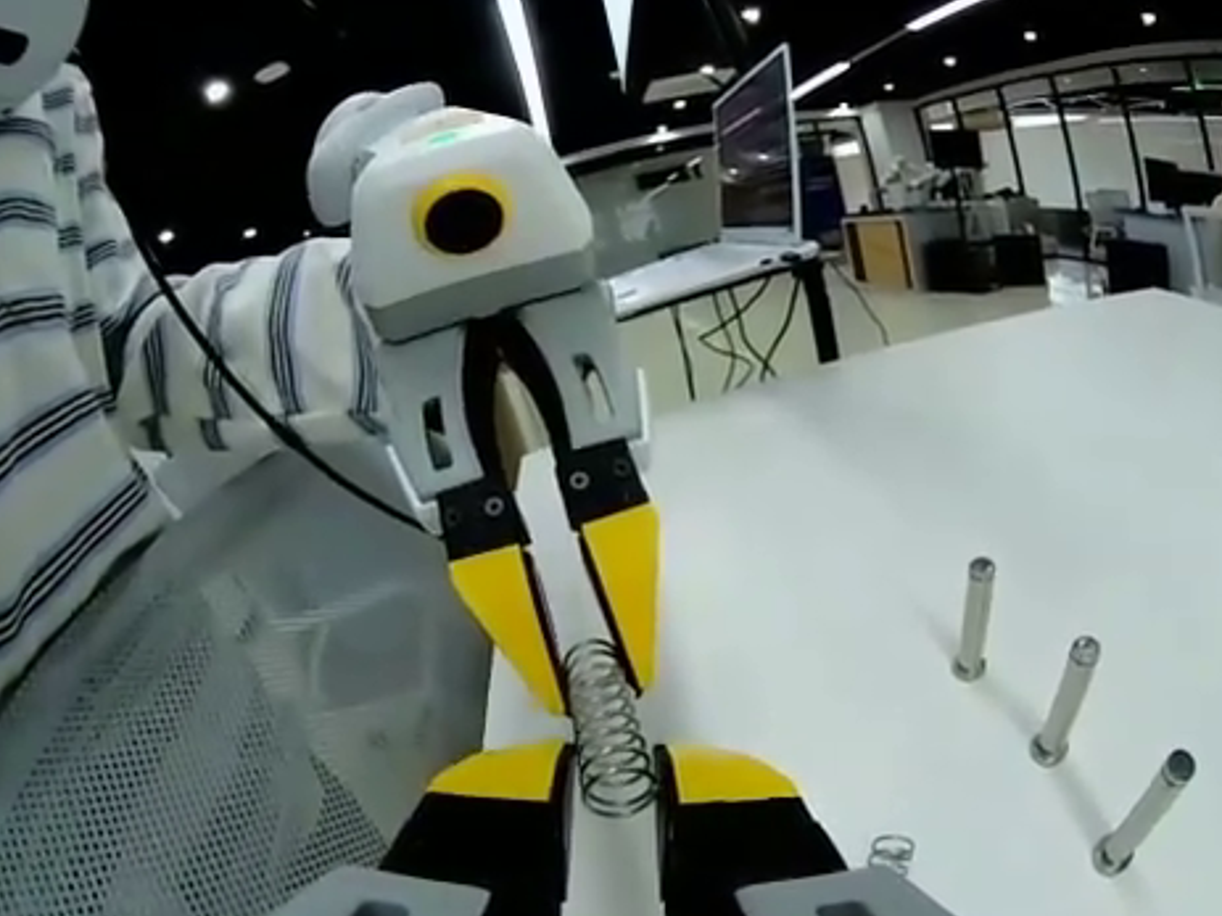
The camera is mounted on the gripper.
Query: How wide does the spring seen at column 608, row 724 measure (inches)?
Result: It measures about 0.6 in.
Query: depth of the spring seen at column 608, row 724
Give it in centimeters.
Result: The spring seen at column 608, row 724 sits about 12.3 cm away.
